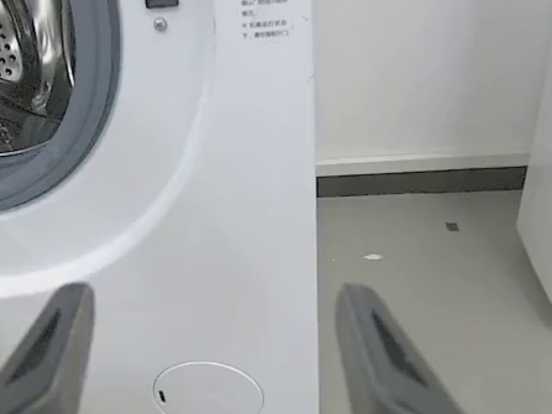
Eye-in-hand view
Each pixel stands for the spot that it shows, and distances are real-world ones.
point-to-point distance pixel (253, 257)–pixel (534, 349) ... 44.6 cm
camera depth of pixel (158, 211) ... 48.8 cm
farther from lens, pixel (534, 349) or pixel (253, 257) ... Pixel (534, 349)
